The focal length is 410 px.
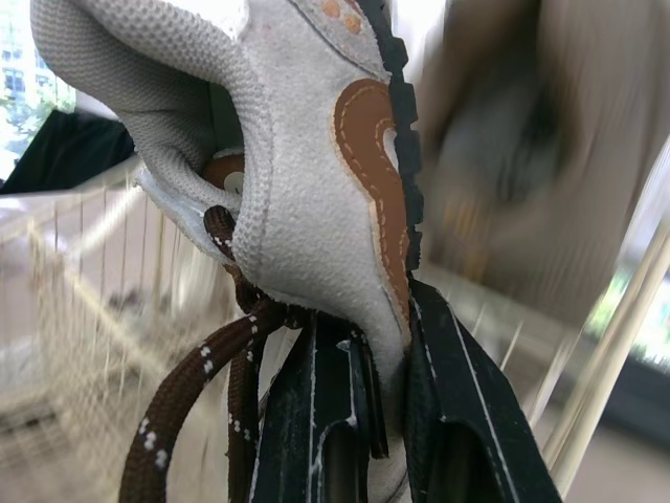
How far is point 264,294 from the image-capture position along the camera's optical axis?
0.072 meters

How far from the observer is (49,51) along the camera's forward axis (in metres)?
0.066

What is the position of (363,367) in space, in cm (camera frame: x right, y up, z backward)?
(0.5, -1.8, -6.3)

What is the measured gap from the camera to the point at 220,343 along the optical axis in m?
0.063

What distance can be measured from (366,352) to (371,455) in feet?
0.054

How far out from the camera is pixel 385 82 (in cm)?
7.5

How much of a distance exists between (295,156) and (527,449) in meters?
0.053

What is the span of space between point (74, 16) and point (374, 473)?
0.087 meters

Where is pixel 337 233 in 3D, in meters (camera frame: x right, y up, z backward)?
(0.000, 0.003, -0.062)

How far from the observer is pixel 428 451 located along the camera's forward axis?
0.197 feet

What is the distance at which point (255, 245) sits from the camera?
0.188 ft

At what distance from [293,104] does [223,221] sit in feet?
0.081

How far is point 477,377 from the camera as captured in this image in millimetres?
63

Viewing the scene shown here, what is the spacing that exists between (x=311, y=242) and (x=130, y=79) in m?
0.043

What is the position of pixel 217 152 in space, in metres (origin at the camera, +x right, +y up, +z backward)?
(-0.024, 0.020, -0.083)

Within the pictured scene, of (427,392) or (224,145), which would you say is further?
(224,145)

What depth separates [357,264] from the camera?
2.50 inches

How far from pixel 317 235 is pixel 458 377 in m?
0.030

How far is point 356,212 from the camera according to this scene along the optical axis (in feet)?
0.210

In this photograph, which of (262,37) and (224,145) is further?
(224,145)
